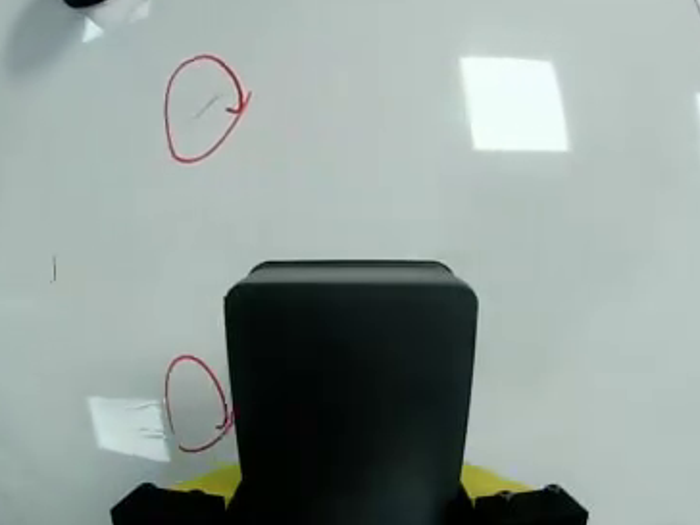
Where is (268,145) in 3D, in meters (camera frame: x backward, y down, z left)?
(-0.184, -0.056, 0.038)

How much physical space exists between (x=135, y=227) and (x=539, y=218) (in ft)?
0.656

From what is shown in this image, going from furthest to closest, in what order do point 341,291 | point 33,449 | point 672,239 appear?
point 33,449 > point 672,239 > point 341,291

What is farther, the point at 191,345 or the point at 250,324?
the point at 191,345

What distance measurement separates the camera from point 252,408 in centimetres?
7.8

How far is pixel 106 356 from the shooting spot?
190 mm

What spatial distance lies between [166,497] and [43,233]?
0.650 feet

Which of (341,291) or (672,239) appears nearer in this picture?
(341,291)

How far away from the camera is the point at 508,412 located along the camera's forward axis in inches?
7.09

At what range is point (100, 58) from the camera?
0.189 metres

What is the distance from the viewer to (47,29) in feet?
0.631

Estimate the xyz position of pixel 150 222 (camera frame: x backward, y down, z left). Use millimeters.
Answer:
(-188, -23, 100)

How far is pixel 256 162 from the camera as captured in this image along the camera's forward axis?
18.5 centimetres

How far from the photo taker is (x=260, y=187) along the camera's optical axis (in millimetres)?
185

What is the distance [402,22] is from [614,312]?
0.599 feet

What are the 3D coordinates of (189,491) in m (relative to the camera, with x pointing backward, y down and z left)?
(-0.079, 0.053, 0.038)

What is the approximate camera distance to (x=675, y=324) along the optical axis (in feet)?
0.568

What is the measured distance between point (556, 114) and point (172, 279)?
8.26 inches

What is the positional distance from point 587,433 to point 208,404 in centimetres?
20.3

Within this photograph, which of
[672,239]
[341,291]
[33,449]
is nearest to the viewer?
[341,291]

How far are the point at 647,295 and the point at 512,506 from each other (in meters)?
0.166

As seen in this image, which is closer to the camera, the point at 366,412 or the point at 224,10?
the point at 366,412

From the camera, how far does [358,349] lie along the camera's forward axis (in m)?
0.077
